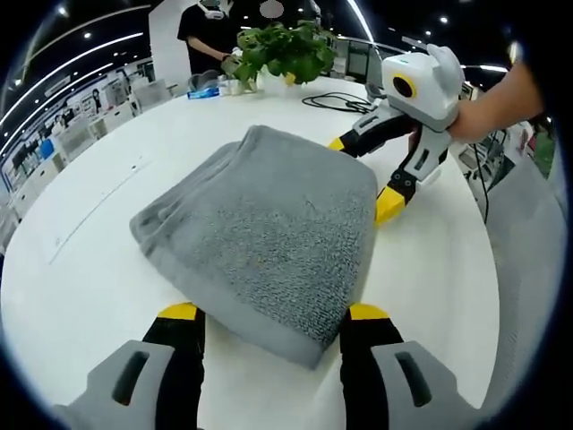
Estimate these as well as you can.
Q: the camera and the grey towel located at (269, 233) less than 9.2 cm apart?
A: No.
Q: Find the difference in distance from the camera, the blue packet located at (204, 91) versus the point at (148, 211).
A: 46.6 cm.
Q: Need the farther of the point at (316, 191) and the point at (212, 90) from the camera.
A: The point at (212, 90).
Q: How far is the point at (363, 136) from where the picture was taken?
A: 19.5 cm.
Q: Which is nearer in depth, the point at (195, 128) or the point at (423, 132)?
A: The point at (423, 132).
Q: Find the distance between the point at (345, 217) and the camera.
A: 14.2 cm.
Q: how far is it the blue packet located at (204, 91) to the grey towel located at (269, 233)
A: 77.6 cm.
